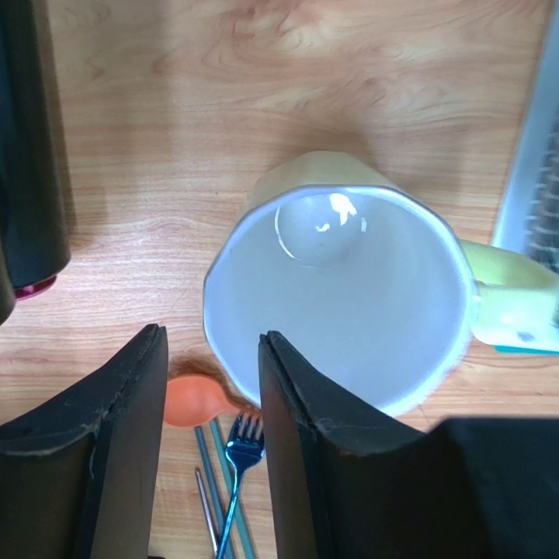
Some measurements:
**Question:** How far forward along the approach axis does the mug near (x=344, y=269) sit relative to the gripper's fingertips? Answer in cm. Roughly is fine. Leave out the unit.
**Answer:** 8

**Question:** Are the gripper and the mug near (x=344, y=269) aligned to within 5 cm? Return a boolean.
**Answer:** False

